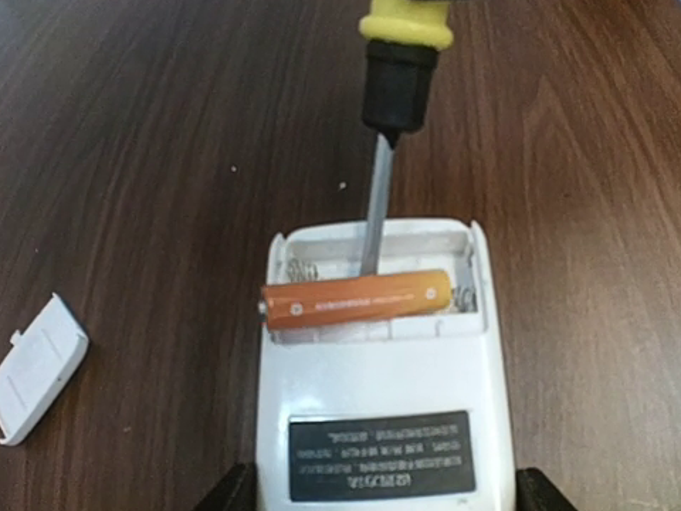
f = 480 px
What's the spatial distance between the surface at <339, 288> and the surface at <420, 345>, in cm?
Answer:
2.1cm.
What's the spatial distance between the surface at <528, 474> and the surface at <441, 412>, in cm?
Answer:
2.3cm.
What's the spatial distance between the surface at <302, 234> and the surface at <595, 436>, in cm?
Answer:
8.8cm.
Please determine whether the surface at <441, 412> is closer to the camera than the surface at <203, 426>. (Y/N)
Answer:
Y.
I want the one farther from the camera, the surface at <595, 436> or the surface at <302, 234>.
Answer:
The surface at <302, 234>.
